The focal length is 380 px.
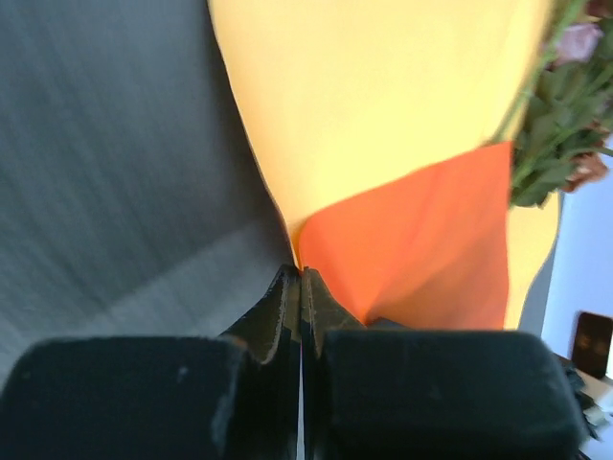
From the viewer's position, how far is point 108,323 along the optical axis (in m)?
0.135

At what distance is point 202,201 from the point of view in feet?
0.487

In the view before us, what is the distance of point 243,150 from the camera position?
155 millimetres

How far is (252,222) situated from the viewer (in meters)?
0.168

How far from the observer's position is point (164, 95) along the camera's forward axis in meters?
0.128

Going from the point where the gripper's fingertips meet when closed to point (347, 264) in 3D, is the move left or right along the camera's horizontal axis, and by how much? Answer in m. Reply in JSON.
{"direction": "right", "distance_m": 0.027}

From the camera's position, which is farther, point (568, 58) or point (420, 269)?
point (568, 58)

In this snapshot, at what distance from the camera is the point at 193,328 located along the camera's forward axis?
0.161 meters

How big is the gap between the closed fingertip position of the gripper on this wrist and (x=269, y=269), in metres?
0.036

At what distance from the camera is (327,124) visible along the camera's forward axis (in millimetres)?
180

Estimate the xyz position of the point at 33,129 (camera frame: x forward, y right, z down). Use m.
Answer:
(0.106, -0.078, -0.029)

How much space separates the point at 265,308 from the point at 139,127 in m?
0.075

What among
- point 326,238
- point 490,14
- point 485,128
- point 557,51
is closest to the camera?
point 326,238

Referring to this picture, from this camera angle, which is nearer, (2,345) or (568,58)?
(2,345)

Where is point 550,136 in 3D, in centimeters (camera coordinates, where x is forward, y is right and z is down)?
(35.0, 22.8, -9.0)

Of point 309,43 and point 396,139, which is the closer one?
point 309,43

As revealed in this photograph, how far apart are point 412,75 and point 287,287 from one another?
6.30 inches

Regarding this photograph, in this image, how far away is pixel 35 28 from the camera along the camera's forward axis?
101 mm

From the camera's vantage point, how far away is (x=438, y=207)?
0.908ft

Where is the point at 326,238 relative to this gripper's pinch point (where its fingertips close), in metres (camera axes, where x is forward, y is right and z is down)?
(0.052, 0.013, -0.015)

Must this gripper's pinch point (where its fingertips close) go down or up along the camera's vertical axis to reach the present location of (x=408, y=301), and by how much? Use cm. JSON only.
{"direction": "down", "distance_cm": 3.4}

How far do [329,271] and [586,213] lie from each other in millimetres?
538

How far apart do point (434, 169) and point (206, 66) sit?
178 mm

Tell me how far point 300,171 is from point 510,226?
0.315 meters

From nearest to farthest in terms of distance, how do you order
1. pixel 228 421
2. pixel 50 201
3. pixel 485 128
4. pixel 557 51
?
pixel 228 421 → pixel 50 201 → pixel 485 128 → pixel 557 51

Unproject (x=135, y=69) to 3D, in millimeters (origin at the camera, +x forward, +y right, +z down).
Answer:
(120, -55, -52)

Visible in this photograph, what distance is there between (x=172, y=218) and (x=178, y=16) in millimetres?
70
